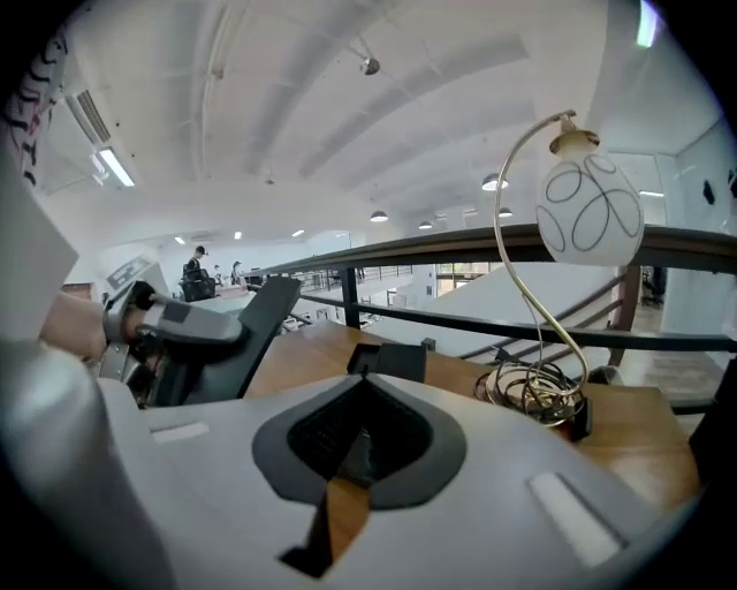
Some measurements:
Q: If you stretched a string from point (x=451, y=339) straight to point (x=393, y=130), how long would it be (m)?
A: 4.08
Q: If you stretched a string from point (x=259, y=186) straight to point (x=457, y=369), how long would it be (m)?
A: 5.37
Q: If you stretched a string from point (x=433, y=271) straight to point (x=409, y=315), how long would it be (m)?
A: 6.92
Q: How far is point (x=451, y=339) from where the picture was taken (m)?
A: 1.88
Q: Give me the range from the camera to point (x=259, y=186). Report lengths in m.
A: 3.76
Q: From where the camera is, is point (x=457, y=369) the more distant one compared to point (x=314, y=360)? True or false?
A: False.
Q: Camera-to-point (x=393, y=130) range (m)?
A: 2.89
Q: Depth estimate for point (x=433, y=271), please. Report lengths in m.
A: 6.88
